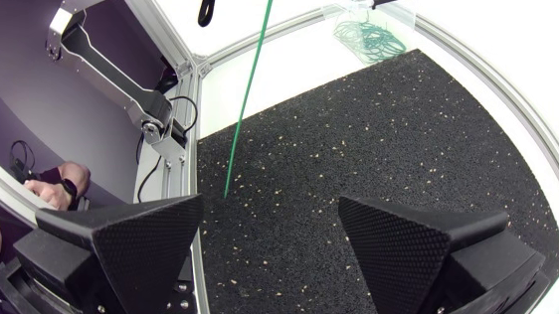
**Question:** Guess how far the spot at x=412, y=106 is from the lens. (in meters) Digits only.
**Answer:** 0.363

**Question:** How far away does the spot at x=273, y=104 sit from the point where this was shot? (in meters) Digits only.
**Answer:** 0.507

**Question:** Give me the depth of the spot at x=177, y=185. (in meters) Digits only.
**Answer:** 0.427

**Question:** Give the depth of the spot at x=401, y=61 relative to the camera. (in meters) Digits only.
**Answer:** 0.433

**Question:** Could you work out the distance between the spot at x=423, y=50 and the spot at x=401, y=61? (in meters) Digits only.
**Answer:** 0.102

**Question:** Find the depth of the spot at x=281, y=41. (in meters) Digits only.
**Answer:** 0.674

**Question:** Assess if the spot at x=423, y=50 is at a larger distance from the camera than the spot at x=270, y=264. Write 1 for yes and 0 for no.
**Answer:** 1

